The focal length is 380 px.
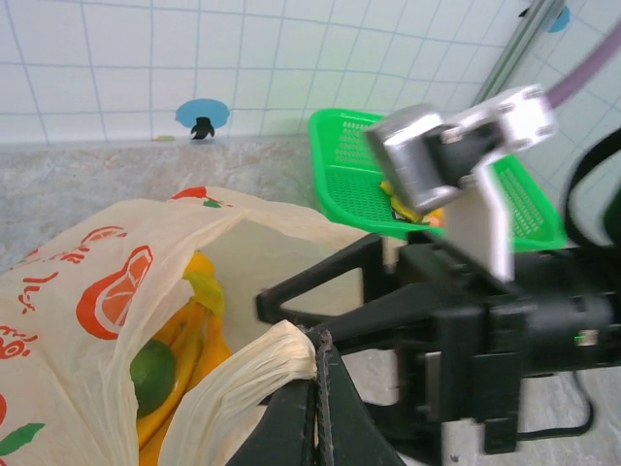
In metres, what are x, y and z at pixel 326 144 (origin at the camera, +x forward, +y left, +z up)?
(0.633, -0.028, 0.151)

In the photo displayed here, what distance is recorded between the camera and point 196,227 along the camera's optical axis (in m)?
0.247

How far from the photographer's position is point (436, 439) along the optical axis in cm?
13.4

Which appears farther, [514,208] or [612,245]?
[514,208]

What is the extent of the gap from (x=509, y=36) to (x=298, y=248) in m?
0.777

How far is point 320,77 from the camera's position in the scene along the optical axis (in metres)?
0.679

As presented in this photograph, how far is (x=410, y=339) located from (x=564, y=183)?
0.802 metres

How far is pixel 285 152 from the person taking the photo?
2.207ft

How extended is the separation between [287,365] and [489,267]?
10.5 cm

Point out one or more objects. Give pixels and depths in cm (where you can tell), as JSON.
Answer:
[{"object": "green round", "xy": [150, 374], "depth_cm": 29.7}, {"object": "bag", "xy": [87, 282]}]

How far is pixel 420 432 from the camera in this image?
13.5 centimetres

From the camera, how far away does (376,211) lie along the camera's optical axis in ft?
2.020

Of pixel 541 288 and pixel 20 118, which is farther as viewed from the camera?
pixel 20 118

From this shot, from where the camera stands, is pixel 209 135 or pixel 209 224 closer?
pixel 209 224

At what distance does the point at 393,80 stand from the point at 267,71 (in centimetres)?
26.5

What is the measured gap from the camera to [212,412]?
0.091 m

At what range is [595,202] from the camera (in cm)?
71.3

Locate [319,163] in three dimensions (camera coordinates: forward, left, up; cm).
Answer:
(50.8, -1.4, 9.5)
